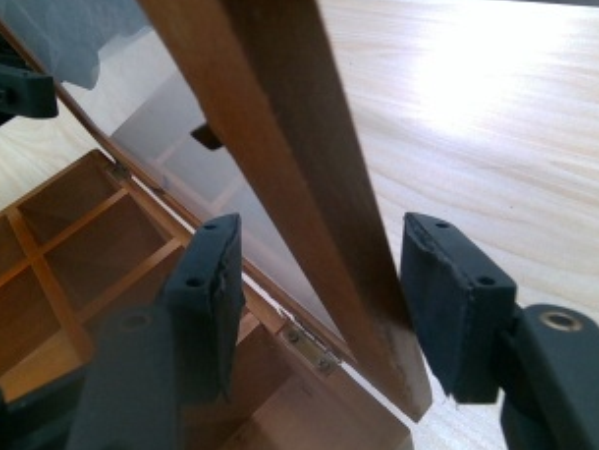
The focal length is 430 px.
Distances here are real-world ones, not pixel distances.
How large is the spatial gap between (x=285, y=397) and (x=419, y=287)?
125 millimetres

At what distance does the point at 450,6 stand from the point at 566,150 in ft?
0.715

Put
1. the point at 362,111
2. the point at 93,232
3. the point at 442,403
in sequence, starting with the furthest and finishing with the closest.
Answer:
the point at 362,111
the point at 93,232
the point at 442,403

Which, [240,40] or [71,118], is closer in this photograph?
[240,40]

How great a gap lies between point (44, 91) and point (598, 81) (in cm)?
32.8

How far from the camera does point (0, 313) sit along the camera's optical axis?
0.226 meters

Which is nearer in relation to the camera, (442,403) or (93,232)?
(442,403)

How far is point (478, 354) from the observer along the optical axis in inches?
2.94

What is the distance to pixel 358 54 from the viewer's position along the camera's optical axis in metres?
0.382

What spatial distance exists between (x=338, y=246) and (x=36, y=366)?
24.8 cm

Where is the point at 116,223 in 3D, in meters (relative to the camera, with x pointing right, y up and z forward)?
(-0.105, 0.001, 0.242)

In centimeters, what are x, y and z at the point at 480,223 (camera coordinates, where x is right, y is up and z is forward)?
(9.6, 0.1, 23.1)

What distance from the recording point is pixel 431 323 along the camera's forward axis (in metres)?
0.086

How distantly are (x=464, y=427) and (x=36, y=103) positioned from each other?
0.784 ft

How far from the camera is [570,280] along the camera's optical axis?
198 mm

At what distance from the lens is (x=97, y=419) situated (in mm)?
50

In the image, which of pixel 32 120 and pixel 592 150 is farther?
pixel 32 120

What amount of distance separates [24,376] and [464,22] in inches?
16.50

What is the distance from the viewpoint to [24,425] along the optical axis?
0.195ft

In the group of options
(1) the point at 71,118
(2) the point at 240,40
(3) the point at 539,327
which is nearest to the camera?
(2) the point at 240,40

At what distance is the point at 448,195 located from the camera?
24.9cm

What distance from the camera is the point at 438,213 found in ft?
0.794

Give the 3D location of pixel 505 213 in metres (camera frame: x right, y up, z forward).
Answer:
(0.110, 0.006, 0.231)
